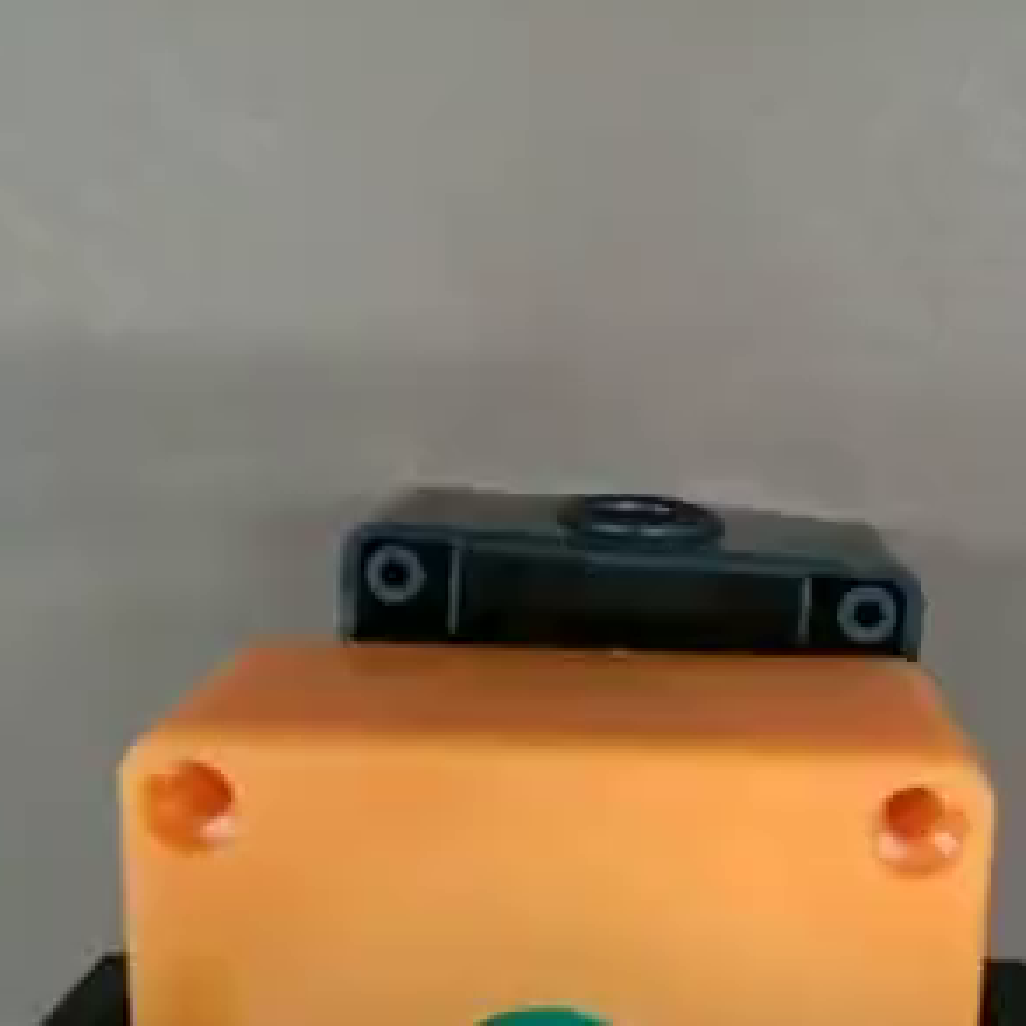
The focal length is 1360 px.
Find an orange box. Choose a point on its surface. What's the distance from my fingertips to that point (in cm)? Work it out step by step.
Where the fingertips would meet: at (575, 982), depth ≈ 15.6 cm
Orange box: at (397, 845), depth ≈ 11.9 cm
Forward = object depth - fingertip depth = 11.9 - 15.6 = -3.7 cm
Right of the fingertips ≈ -1.4 cm
Down from the fingertips ≈ -2.4 cm
Straight-line distance = √(forward² + right² + down²) = √((-3.7)² + (-1.4)² + (-2.4)²) = 4.6 cm
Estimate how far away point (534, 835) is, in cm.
11.8
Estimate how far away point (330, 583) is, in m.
0.194
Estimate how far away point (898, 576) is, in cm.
16.3
